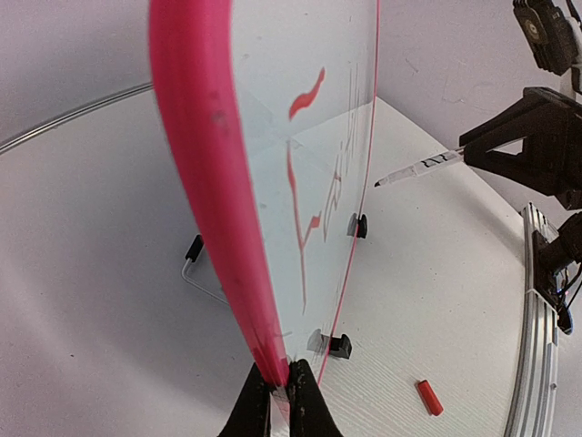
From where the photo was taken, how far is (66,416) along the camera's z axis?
0.533 ft

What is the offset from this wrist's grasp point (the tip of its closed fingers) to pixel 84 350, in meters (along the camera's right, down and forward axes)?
(-0.164, 0.062, 0.107)

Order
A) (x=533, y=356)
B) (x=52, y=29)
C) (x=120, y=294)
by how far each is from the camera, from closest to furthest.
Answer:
(x=120, y=294)
(x=52, y=29)
(x=533, y=356)

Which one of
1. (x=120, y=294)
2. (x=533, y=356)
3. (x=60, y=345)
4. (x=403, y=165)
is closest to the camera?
(x=60, y=345)

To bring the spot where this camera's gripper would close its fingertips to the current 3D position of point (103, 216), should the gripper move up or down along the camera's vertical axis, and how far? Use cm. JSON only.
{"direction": "up", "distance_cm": 4.8}

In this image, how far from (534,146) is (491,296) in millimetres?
319

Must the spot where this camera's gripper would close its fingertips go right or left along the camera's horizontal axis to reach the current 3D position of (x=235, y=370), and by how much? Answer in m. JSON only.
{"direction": "left", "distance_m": 0.041}

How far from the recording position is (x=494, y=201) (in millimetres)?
584

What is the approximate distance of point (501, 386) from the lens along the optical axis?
0.29m

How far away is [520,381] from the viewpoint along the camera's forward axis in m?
0.30

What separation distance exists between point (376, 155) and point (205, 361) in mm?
423

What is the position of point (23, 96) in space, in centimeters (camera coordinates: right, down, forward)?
(-34.8, -15.5, 29.3)

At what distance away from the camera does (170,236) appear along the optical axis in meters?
0.30

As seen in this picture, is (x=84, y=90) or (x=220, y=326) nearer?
(x=220, y=326)

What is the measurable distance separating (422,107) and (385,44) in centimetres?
17.9

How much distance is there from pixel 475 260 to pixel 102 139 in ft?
1.89

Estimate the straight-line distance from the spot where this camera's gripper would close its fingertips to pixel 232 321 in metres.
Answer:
0.18

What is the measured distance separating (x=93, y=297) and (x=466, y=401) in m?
0.41

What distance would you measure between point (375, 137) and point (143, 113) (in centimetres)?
40.4

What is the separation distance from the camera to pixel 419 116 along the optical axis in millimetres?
687

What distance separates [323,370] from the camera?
0.26 m

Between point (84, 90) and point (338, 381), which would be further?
point (84, 90)

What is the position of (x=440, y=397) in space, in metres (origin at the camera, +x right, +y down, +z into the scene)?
(0.172, 0.201, 0.267)

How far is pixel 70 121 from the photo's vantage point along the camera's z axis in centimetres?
34.8

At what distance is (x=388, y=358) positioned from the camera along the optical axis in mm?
283

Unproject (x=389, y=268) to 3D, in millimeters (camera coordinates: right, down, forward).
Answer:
(131, 68, 361)

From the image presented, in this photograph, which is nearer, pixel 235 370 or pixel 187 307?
pixel 235 370
